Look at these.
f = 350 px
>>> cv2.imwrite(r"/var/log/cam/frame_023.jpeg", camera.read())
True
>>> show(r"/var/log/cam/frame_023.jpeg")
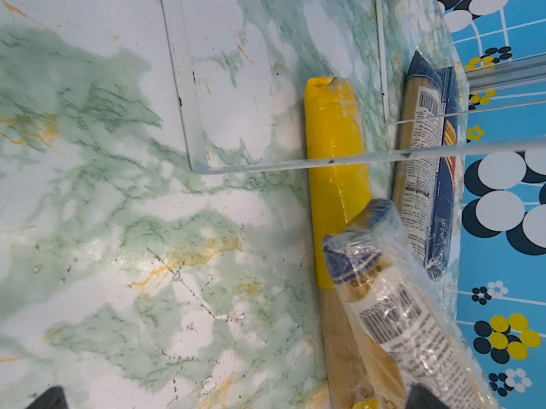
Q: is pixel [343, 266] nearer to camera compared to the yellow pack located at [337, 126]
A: Yes
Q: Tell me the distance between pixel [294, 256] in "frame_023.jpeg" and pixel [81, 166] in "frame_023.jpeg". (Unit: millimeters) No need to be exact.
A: 166 mm
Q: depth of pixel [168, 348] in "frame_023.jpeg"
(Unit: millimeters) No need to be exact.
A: 173 mm
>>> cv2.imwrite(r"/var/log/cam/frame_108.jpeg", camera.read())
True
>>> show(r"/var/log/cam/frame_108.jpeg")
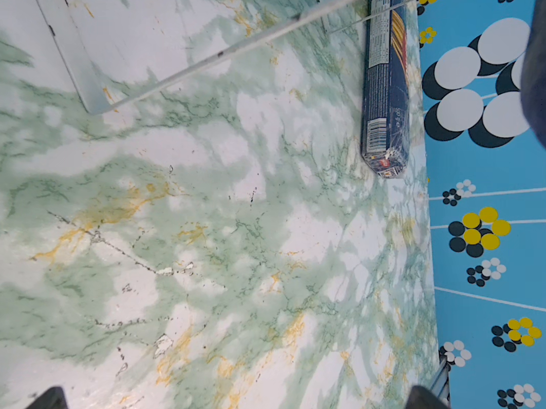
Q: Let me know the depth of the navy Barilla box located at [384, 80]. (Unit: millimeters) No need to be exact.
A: 432 mm
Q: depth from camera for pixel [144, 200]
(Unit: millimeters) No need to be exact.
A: 172 mm
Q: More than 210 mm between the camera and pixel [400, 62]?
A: Yes
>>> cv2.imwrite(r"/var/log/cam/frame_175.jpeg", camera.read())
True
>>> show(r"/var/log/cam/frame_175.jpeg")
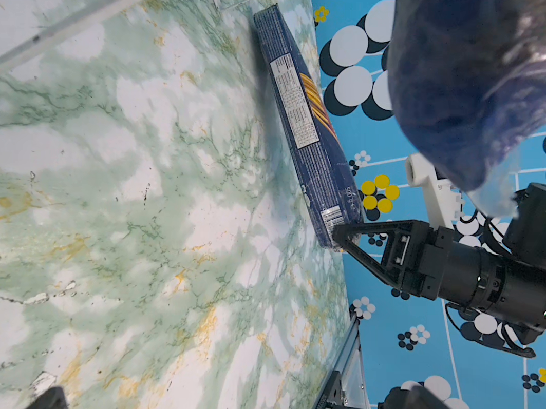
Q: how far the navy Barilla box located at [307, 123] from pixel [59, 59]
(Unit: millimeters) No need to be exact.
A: 262 mm
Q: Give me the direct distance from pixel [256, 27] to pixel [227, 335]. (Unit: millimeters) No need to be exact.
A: 332 mm
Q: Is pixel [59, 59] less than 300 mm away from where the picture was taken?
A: Yes
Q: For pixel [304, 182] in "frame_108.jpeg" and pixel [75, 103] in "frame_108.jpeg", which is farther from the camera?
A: Pixel [304, 182] in "frame_108.jpeg"
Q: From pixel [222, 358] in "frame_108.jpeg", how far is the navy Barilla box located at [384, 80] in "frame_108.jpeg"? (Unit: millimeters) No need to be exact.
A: 356 mm
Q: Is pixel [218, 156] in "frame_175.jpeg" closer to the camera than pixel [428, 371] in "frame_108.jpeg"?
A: Yes
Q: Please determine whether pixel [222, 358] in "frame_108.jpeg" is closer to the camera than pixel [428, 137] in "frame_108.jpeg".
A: Yes
